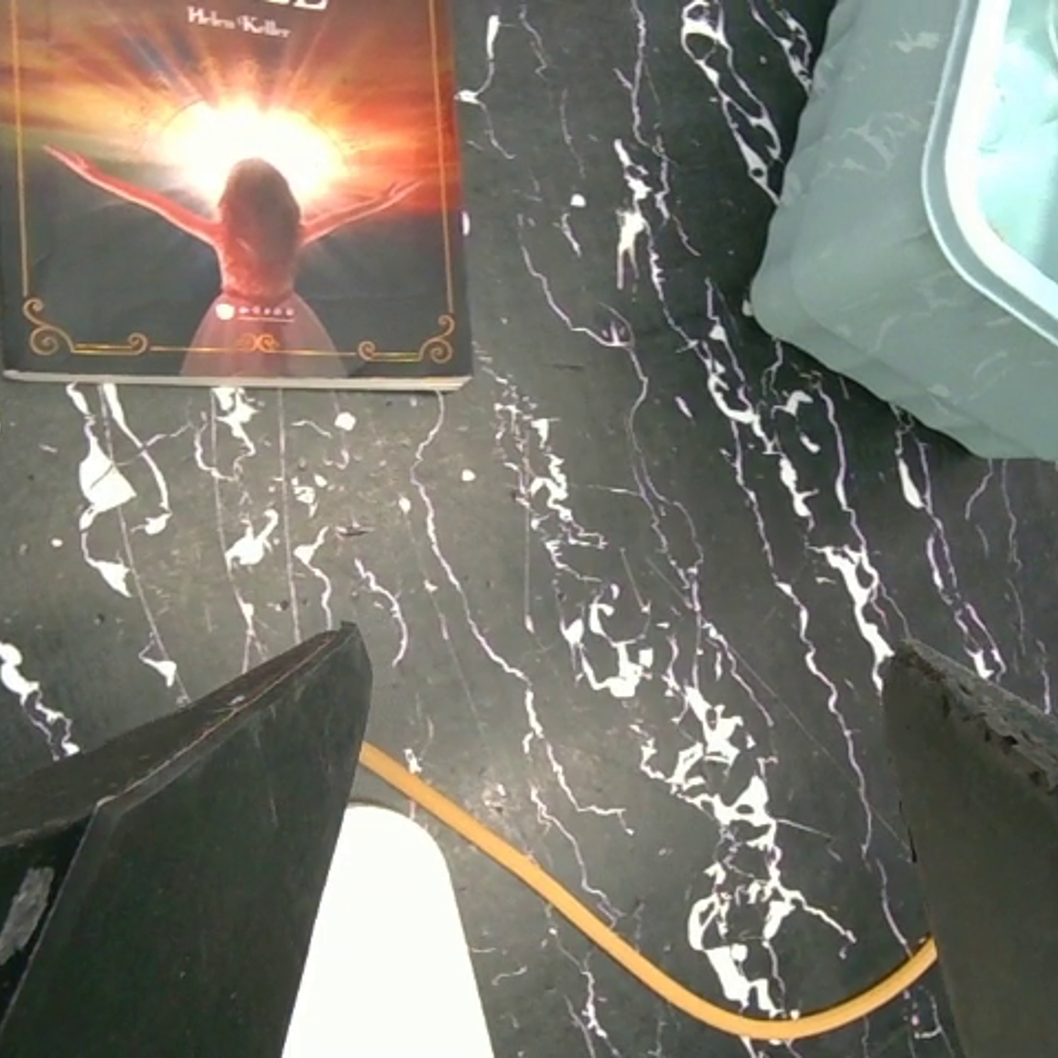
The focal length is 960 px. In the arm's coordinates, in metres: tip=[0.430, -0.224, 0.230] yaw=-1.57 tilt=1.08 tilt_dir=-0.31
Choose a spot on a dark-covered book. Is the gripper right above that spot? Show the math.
Dark-covered book: at (225, 131)
Spot straight below the gripper: (324, 650)
Error right in the image ≈ -0.043 m
Error up in the image ≈ 0.172 m
Image right, in the arm's axes = (cos(yaw), sin(yaw)) = (cos(-1.57), sin(-1.57)) = (0.001, -1.000)
Image up, in the arm's axes = (-sin(yaw), cos(yaw)) = (1.000, 0.001)
Move = error right * image right + error up * image up = -0.043 * (0.001, -1.000) + 0.172 * (1.000, 0.001) = (0.172, 0.043) m
New position = tip + move = (0.430, -0.224) + (0.172, 0.043) = (0.602, -0.181) m
Length of the move = sqrt(0.172^2 + 0.043^2) = 0.177 m
Lined up (within 0.02 m)? 0.177 >= 0.02, so no
